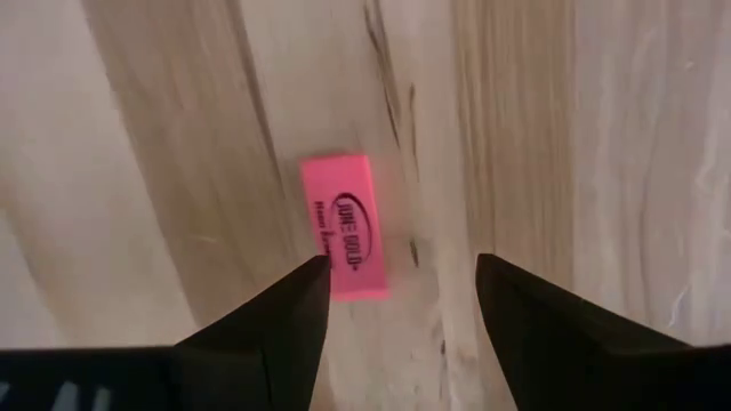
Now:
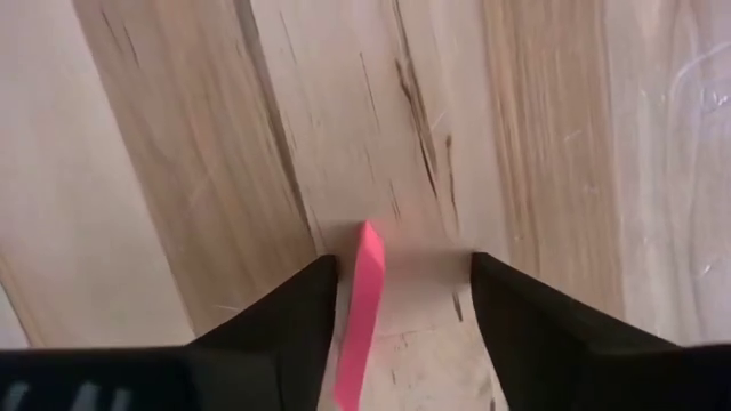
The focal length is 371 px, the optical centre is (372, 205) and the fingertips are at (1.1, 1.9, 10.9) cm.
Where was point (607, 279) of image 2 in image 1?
[558, 239]
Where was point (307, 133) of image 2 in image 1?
[278, 74]
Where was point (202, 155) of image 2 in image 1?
[179, 92]
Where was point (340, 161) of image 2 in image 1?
[308, 102]
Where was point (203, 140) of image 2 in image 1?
[182, 80]
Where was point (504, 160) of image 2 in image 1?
[465, 113]
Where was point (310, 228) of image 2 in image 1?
[277, 165]
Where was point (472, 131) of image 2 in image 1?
[435, 82]
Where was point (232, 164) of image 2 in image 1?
[208, 103]
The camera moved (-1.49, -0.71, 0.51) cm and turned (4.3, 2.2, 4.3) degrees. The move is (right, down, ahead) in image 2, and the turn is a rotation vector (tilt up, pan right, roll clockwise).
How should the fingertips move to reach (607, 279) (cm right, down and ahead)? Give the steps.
In image 1: (558, 239)
Lens distortion: small
With the camera's turn undone = (558, 239) rotated by (-4.3, -2.2, -4.3) degrees = (545, 253)
Shift in x = 545 - 607 = -62 px
Pixels from centre = 545 - 372 = 173 px
Depth = (focal length * move right - pixels from centre * move ahead) / shift = (371 * (-1.49) - 173 * 0.51) / (-62) = (-552.79 - 88.23) / (-62) = -641.02 / (-62) = 10.3 cm
Right of the camera = (x - centre x) * depth / focal length = (607 - 372) * 10.3 / 371 = 6.5 cm
Down from the camera = (y - centre y) * depth / focal length = (279 - 205) * 10.3 / 371 = 2.1 cm
From the fingertips = (right, down, depth) - fingertips = (6.5, 2.1, 10.3) - (1.1, 1.9, 10.9) = (5.4, 0.2, -0.6) cm
Between the fingers? no
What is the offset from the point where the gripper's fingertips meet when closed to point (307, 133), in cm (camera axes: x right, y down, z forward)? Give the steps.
In image 1: (278, 74)
Lens distortion: small
With the camera's turn undone = (278, 74) rotated by (-4.3, -2.2, -4.3) degrees = (257, 111)
Shift in x = 257 - 307 = -50 px
Pixels from centre = 257 - 372 = -115 px
Depth = (focal length * move right - pixels from centre * move ahead) / shift = (371 * (-1.49) - (-115) * 0.51) / (-50) = (-552.79 - (-58.65)) / (-50) = -494.14 / (-50) = 9.9 cm
Right of the camera = (x - centre x) * depth / focal length = (307 - 372) * 9.9 / 371 = -1.7 cm
Down from the camera = (y - centre y) * depth / focal length = (133 - 205) * 9.9 / 371 = -1.9 cm
From the fingertips = (right, down, depth) - fingertips = (-1.7, -1.9, 9.9) - (1.1, 1.9, 10.9) = (-2.8, -3.8, -1.0) cm
Between the fingers? no
